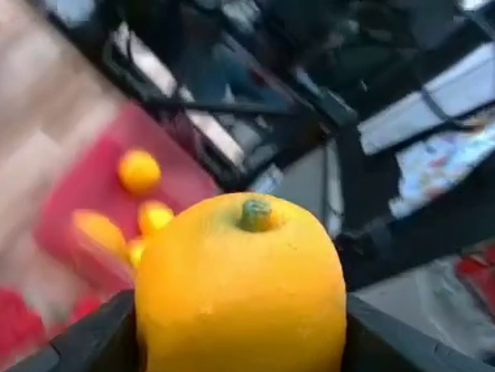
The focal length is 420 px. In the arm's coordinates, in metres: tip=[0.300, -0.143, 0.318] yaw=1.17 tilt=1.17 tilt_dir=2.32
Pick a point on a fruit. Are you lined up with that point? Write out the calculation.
Fruit: at (240, 324)
Spot straight below the gripper: (234, 312)
Gap right in the image: about -0.018 m
Gap up in the image: about -0.016 m
Image right, in the arm's axes = (cos(yaw), sin(yaw)) = (cos(1.17), sin(1.17)) = (0.390, 0.921)
Image up, in the arm's axes = (-sin(yaw), cos(yaw)) = (-0.921, 0.390)
Move = gap right * image right + gap up * image up = -0.018 * (0.390, 0.921) + (-0.016) * (-0.921, 0.390) = (0.008, -0.023) m
Target = tip + move = (0.300, -0.143) + (0.008, -0.023) = (0.308, -0.166) m
Length of the move = sqrt(0.008^2 + (-0.023)^2) = 0.024 m
Lined up (within 0.02 m)? 0.024 >= 0.02, so no
